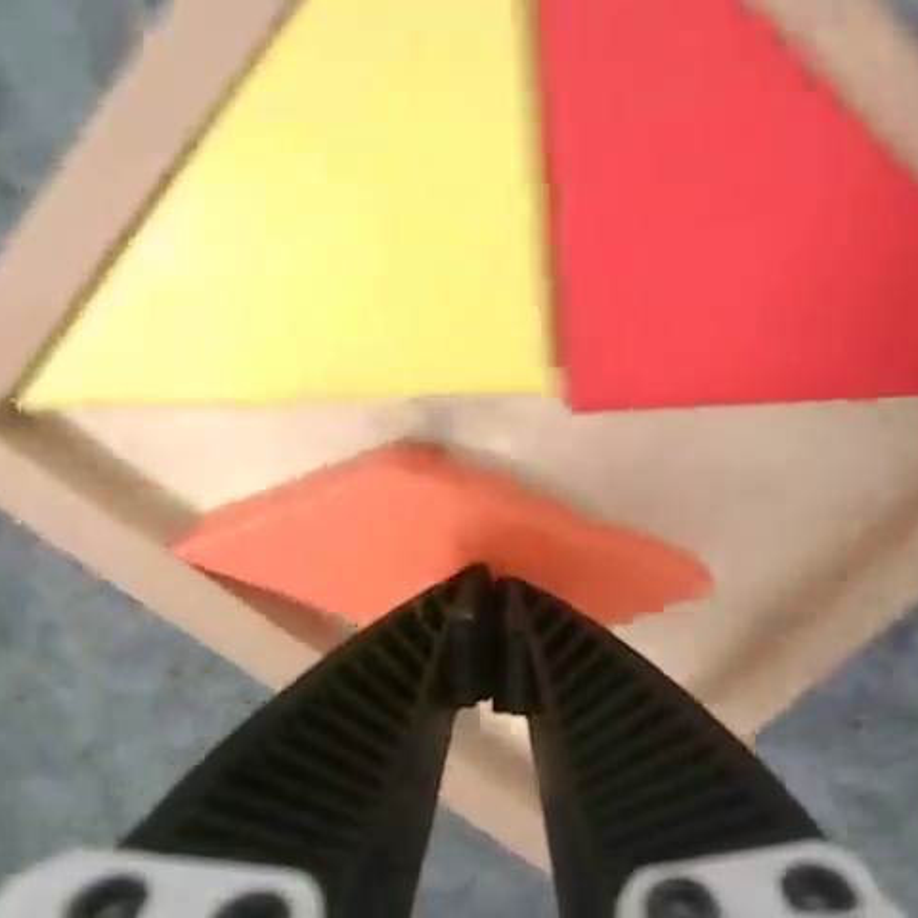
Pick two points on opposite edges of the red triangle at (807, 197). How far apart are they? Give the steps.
True size ~ 4.0 cm
Endpoints: (804, 65), (814, 398)
Size in pixels = sqrt((814 - 804)**2 + (398 - 65)**2) = 333 px
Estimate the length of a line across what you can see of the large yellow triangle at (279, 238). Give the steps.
True size ~ 4.3 cm
Endpoints: (272, 46), (286, 398)
Size in pixels = sqrt((286 - 272)**2 + (398 - 46)**2) = 352 px
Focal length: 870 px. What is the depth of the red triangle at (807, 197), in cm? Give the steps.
Depth = focal length * true size / size in pixels = 870 * 4.0 / 333 = 10.5 cm
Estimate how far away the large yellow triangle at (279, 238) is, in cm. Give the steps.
Depth = focal length * true size / size in pixels = 870 * 4.3 / 352 = 10.6 cm
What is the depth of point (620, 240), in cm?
10.7
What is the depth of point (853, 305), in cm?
11.0
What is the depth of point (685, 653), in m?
0.136
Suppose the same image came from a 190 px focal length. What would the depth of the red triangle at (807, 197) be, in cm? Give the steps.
Depth = focal length * true size / size in pixels = 190 * 4.0 / 333 = 2.3 cm
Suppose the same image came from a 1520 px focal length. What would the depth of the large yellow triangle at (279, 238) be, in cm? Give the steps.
Depth = focal length * true size / size in pixels = 1520 * 4.3 / 352 = 18.6 cm
